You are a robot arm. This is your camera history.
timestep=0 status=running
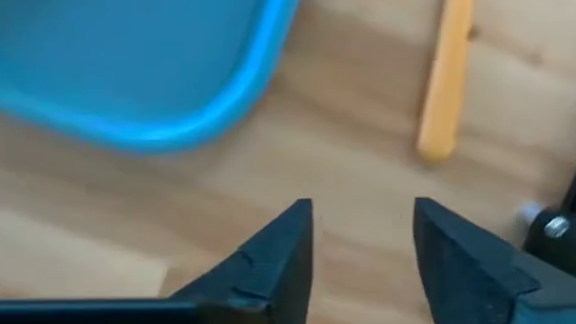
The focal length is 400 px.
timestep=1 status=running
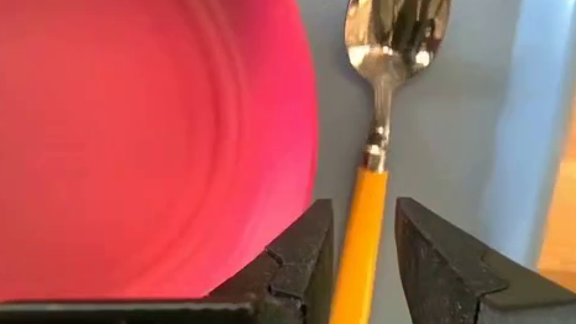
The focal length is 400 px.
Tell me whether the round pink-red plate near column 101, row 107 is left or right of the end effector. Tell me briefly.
Left.

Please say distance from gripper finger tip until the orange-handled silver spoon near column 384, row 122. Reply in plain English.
About 73 millimeters from the orange-handled silver spoon near column 384, row 122.

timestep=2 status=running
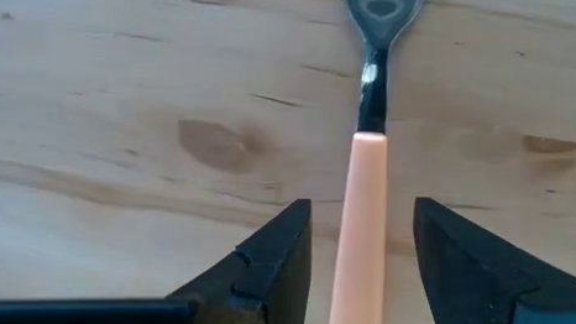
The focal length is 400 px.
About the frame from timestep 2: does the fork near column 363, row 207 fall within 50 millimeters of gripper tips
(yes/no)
yes

